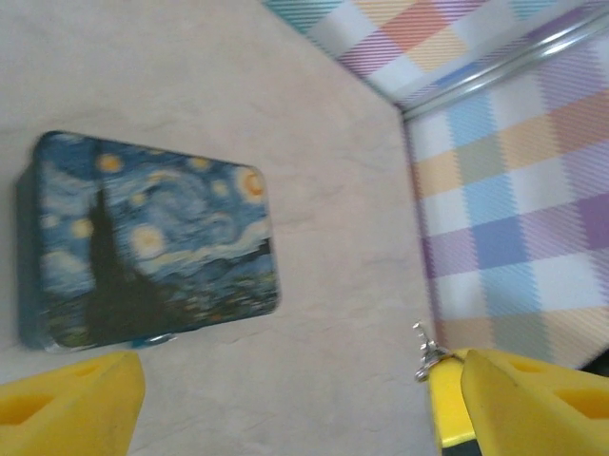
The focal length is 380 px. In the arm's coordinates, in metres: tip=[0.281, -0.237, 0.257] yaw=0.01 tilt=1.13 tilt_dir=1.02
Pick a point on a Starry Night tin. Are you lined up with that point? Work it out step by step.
Starry Night tin: at (145, 241)
Going straight down, the gripper lands at: (26, 385)
Offset right in the image ~ 0.026 m
Offset up in the image ~ 0.086 m
Image right, in the arm's axes = (cos(yaw), sin(yaw)) = (cos(0.01), sin(0.01)) = (1.000, 0.010)
Image up, in the arm's axes = (-sin(yaw), cos(yaw)) = (-0.010, 1.000)
Move = offset right * image right + offset up * image up = 0.026 * (1.000, 0.010) + 0.086 * (-0.010, 1.000) = (0.025, 0.086) m
Goal = tip + move = (0.281, -0.237) + (0.025, 0.086) = (0.306, -0.151) m
Length of the move = sqrt(0.025**2 + 0.086**2) = 0.090 m
Lined up (within 0.02 m)? 0.090 >= 0.02, so no
